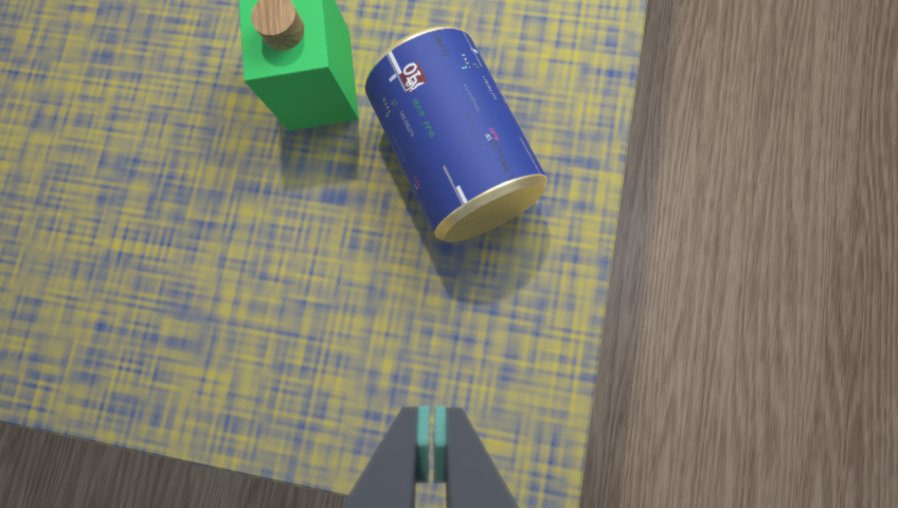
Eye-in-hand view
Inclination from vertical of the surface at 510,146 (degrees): 52 deg
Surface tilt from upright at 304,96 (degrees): 0 deg
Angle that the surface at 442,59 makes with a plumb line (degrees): 74 deg
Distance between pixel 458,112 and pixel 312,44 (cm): 9.5 cm
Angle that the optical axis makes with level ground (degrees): 78 deg
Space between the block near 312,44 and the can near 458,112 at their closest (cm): 1.4 cm
